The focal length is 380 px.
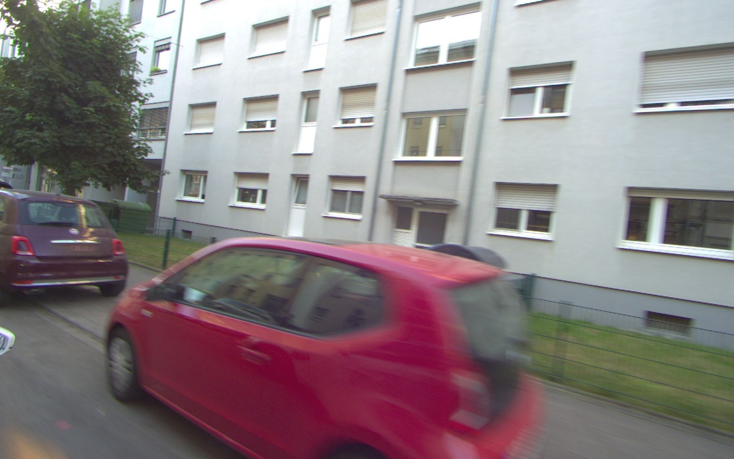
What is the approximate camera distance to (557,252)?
8.78 m

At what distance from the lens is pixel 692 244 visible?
9.36 metres

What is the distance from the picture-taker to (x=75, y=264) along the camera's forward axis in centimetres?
525

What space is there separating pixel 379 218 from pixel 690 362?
7.57 m

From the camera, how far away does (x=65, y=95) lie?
35.7 feet

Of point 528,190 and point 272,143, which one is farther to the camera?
point 272,143

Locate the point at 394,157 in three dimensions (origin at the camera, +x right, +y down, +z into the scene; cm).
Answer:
(76, -235, 1119)

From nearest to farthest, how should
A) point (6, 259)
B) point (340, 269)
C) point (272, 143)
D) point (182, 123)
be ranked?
1. point (340, 269)
2. point (6, 259)
3. point (272, 143)
4. point (182, 123)

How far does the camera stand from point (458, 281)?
6.07 ft

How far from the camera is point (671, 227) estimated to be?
10956mm

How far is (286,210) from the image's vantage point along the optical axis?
13323 mm

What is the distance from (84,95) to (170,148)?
16.3 feet

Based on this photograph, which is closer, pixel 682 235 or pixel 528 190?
pixel 528 190

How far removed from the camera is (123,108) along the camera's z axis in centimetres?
1388

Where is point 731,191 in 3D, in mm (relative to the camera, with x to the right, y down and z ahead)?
(7016, -895, 7292)

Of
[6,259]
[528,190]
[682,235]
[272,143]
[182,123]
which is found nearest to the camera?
[6,259]

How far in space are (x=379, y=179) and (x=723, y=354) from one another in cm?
842

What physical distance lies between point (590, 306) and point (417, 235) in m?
4.57

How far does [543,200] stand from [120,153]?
483 inches

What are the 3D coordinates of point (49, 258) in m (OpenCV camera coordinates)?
(-4.25, 0.24, 5.02)

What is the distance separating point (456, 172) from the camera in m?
10.2

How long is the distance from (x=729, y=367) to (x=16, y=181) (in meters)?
39.4
